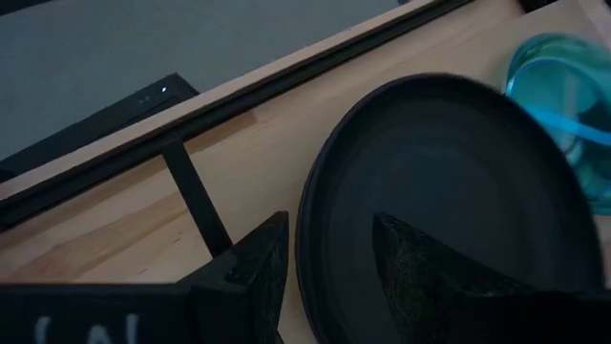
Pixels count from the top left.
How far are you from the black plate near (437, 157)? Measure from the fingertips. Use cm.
Estimated at 11 cm.
